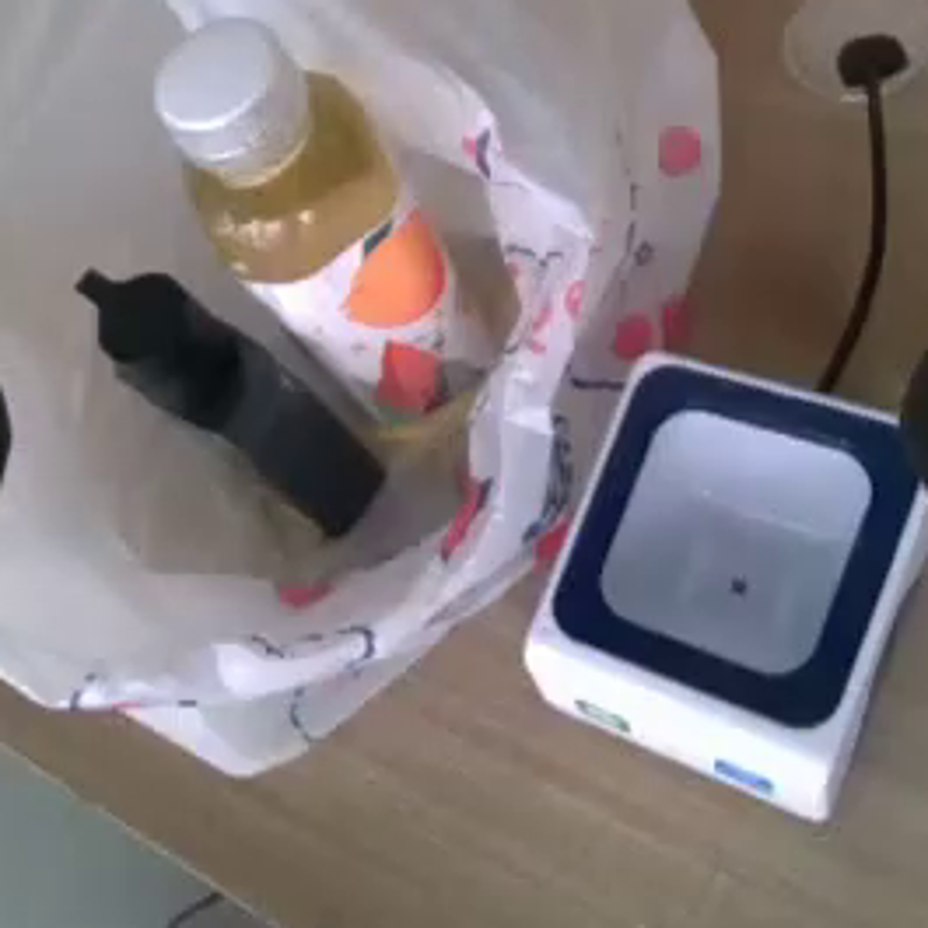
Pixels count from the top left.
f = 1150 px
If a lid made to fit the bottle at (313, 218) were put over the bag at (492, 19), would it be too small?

Yes

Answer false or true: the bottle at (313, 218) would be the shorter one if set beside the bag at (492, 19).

True

